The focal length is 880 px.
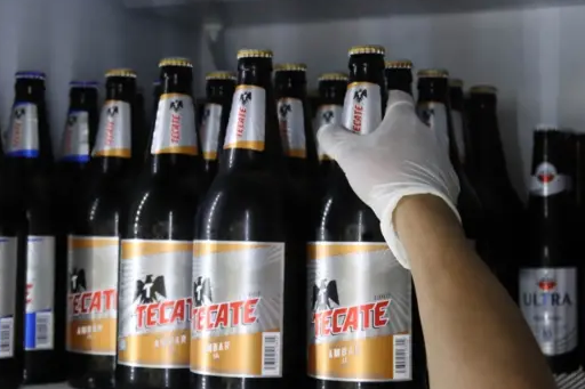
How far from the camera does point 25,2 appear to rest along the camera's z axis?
1232 mm

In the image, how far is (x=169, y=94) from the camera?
112 centimetres

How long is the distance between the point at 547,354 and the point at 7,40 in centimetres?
85

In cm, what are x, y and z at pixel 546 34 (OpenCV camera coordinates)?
(39, -24, 134)

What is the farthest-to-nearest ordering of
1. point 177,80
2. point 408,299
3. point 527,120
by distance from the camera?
point 527,120, point 177,80, point 408,299

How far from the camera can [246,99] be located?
1.05 meters

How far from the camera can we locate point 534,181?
4.11 feet

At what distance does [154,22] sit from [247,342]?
733 mm

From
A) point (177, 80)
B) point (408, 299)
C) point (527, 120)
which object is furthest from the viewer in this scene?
point (527, 120)

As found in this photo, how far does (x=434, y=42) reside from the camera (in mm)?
1403

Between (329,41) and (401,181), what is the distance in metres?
0.56

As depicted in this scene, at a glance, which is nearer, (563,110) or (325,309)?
(325,309)

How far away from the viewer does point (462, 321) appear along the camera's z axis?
0.82 m

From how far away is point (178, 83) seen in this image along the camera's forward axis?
3.71ft

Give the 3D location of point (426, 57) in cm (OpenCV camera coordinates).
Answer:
(21, -22, 140)

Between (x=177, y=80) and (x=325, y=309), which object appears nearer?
(x=325, y=309)

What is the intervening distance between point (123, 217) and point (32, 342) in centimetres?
21

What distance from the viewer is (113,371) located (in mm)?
1130

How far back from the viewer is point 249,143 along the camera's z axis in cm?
104

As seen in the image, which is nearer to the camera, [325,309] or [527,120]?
[325,309]

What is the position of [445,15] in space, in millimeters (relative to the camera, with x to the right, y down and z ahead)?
(243, -286, 1399)

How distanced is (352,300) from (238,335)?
130 mm

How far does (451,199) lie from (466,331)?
213 millimetres
